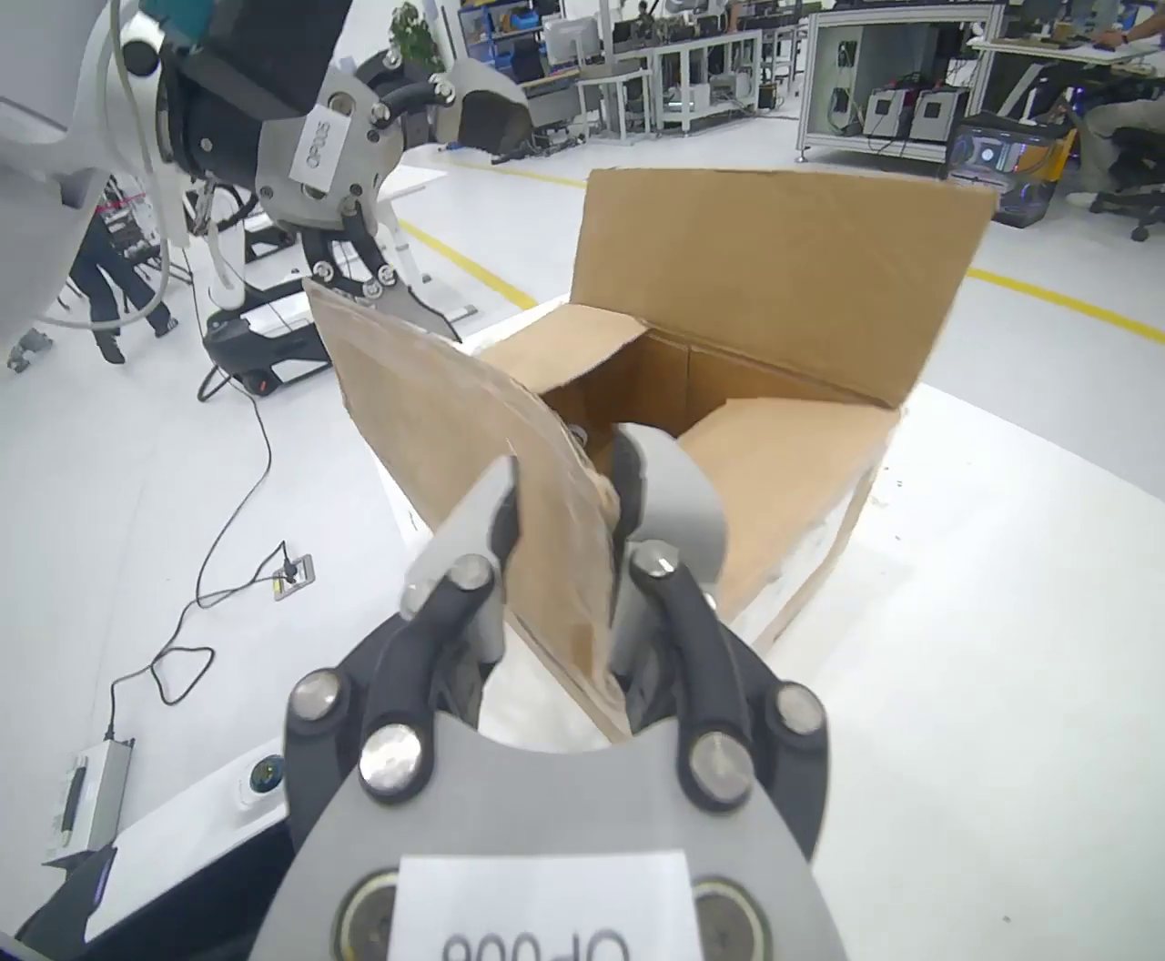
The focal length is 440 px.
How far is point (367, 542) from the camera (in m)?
1.30
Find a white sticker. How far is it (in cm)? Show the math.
Position in the image: (325, 128)
Opposite edges: (308, 186), (331, 109)
Span in pixels = √((331 − 308)² + (186 − 109)²) = 80 px
Real span ≈ 3.6 cm
Distance = focal length × real span / span in pixels = 440 × 3.6 / 80 = 19.8 cm
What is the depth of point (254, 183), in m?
0.19
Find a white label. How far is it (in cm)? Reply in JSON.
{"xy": [604, 905], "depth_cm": 4.6}
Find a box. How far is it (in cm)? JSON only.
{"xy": [778, 351], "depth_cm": 29.9}
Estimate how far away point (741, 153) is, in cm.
343.7
